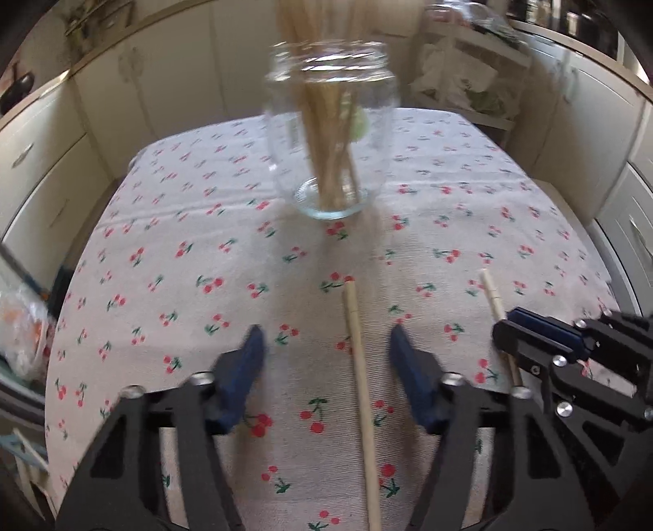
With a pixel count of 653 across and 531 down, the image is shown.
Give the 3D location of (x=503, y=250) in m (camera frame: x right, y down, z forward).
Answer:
(0.139, -0.012, 0.159)

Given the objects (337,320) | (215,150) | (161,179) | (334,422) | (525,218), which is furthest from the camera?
(215,150)

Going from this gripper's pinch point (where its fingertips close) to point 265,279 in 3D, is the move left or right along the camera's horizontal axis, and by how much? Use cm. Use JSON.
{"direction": "left", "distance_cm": 3.6}

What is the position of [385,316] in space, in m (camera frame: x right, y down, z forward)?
(0.034, 0.028, 0.134)

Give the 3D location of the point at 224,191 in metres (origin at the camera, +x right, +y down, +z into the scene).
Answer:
(-0.089, -0.065, 0.204)

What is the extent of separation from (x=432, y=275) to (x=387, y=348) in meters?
0.058

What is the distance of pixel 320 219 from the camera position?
0.180 meters

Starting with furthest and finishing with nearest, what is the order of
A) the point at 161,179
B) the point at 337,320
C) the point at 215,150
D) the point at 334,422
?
the point at 215,150 → the point at 161,179 → the point at 337,320 → the point at 334,422

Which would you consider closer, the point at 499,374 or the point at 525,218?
the point at 499,374

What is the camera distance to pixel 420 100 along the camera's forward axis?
687mm

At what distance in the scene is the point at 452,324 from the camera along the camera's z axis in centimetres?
12.8

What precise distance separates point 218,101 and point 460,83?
0.861 m

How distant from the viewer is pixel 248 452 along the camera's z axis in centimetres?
9.0

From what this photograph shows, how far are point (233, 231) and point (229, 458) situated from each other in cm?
14.7

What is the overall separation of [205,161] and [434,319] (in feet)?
0.868

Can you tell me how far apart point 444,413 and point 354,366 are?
0.061m

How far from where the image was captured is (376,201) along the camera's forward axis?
19.1cm

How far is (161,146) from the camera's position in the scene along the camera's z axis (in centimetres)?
27.6

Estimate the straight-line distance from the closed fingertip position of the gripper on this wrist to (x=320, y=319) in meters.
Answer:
0.007

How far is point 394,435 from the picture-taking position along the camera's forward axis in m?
0.095

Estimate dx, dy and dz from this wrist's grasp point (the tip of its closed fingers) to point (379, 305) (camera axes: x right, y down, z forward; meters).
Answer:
(0.031, -0.013, 0.007)

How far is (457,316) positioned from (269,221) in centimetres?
14.3

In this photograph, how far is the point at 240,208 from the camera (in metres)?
0.188

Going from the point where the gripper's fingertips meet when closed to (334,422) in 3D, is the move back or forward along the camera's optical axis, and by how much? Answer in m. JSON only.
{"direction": "back", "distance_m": 0.030}

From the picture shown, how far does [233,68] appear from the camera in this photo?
0.661m

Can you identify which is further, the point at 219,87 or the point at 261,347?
the point at 219,87

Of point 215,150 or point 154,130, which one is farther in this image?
point 154,130
